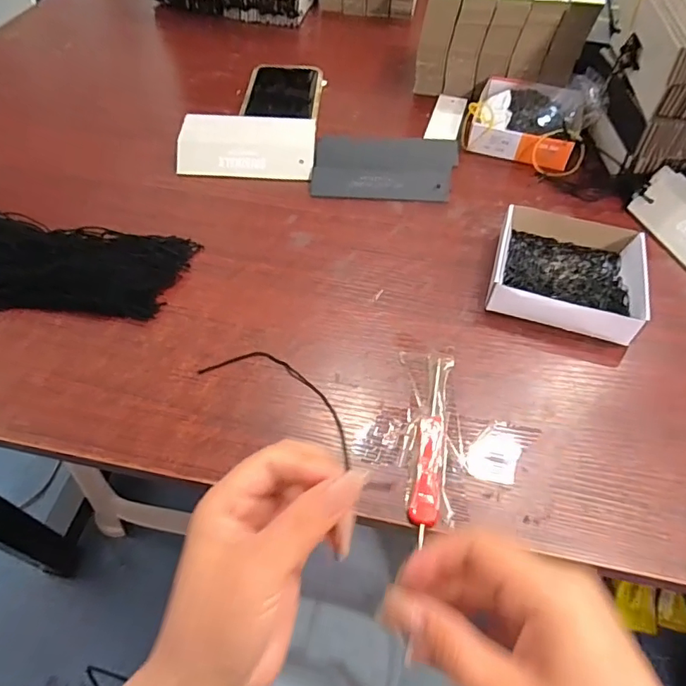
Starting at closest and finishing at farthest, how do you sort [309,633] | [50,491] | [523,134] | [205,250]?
1. [309,633]
2. [205,250]
3. [523,134]
4. [50,491]

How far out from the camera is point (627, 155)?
0.452 metres

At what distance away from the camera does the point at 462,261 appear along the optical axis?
0.404 metres

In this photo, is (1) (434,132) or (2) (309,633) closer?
(2) (309,633)

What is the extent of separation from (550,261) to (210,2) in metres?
0.601

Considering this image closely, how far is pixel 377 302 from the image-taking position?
0.373 metres

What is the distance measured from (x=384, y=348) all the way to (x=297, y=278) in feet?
0.310

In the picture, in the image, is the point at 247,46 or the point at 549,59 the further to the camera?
the point at 247,46

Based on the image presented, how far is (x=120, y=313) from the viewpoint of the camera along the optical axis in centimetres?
36.2

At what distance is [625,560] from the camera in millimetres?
264

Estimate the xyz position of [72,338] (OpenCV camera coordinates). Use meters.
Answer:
(-0.188, -0.004, 0.346)

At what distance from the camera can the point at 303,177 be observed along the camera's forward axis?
45.9 centimetres

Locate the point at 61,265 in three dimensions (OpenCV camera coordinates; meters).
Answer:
(-0.207, -0.057, 0.365)

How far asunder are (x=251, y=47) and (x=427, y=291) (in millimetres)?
464

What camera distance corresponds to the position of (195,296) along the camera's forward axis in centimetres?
37.3

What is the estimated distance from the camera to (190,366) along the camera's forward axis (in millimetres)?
333

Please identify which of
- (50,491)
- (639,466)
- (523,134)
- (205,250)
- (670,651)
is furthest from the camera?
(50,491)

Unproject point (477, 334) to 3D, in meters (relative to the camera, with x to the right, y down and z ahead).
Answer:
(0.097, -0.006, 0.357)

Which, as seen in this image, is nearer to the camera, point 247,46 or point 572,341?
point 572,341

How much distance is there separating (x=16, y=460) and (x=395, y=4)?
106.2 cm

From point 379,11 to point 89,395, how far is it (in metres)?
0.672

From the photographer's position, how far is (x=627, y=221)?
43.2cm

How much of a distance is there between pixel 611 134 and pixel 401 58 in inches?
11.77
